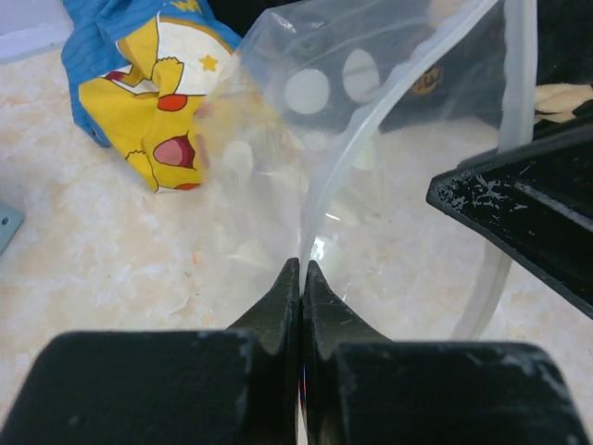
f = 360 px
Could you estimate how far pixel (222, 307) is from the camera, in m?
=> 0.37 m
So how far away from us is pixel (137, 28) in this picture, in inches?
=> 15 in
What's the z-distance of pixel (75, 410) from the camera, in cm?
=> 3 cm
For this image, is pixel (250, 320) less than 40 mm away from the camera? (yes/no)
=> No
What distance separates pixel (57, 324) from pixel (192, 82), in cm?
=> 27 cm
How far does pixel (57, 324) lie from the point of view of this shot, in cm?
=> 36 cm
